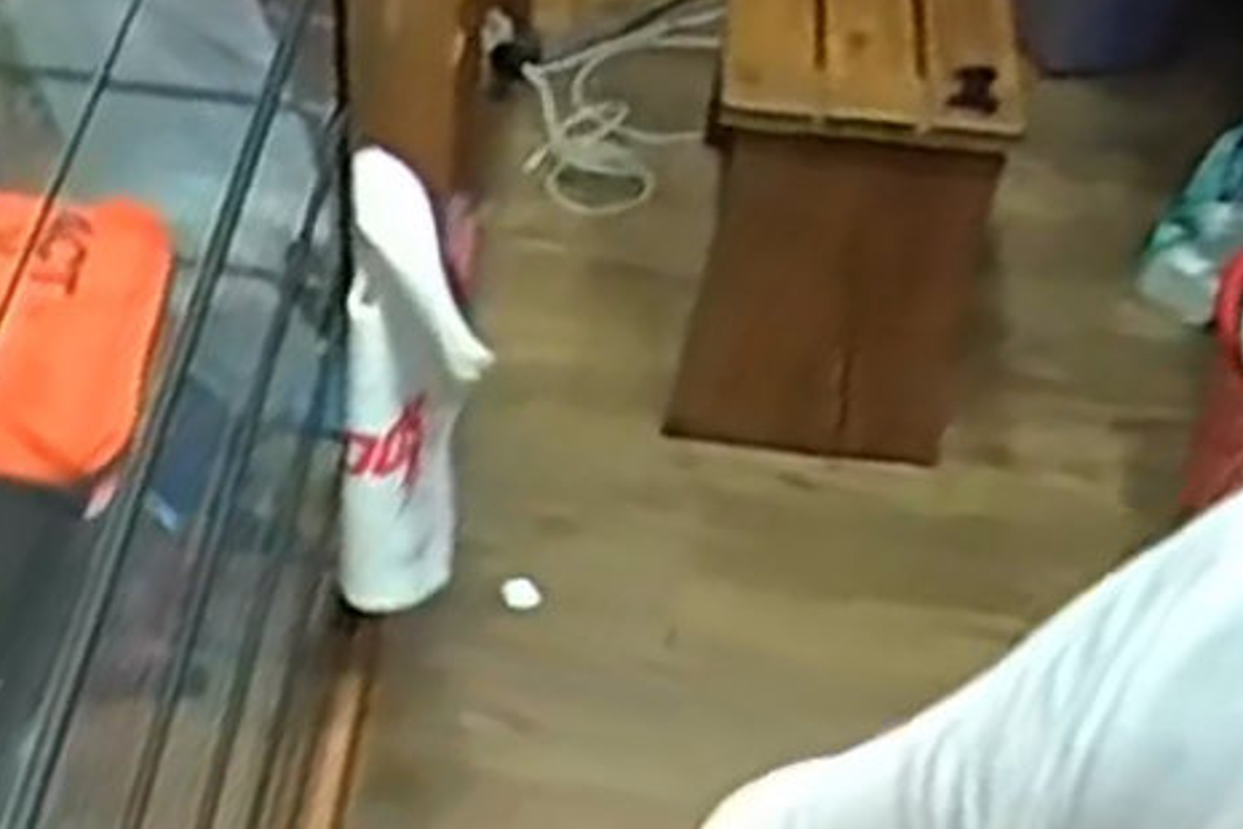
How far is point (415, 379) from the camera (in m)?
1.65
